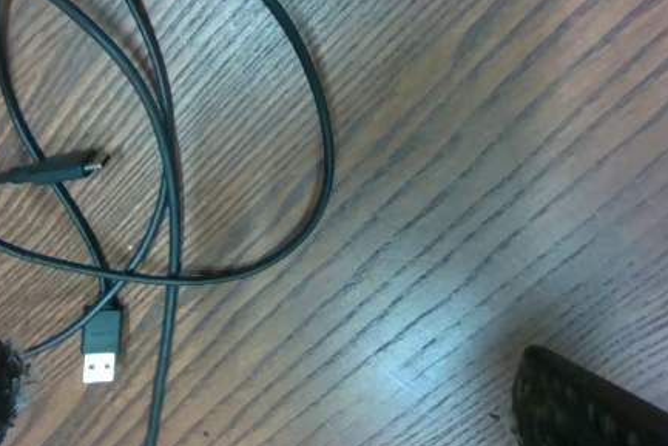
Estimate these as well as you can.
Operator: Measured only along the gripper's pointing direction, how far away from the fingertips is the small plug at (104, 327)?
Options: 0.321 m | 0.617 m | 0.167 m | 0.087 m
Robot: 0.087 m
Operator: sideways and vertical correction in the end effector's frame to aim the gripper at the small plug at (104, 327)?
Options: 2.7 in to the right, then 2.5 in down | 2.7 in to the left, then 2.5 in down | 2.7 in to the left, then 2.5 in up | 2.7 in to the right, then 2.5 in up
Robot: 2.7 in to the left, then 2.5 in down
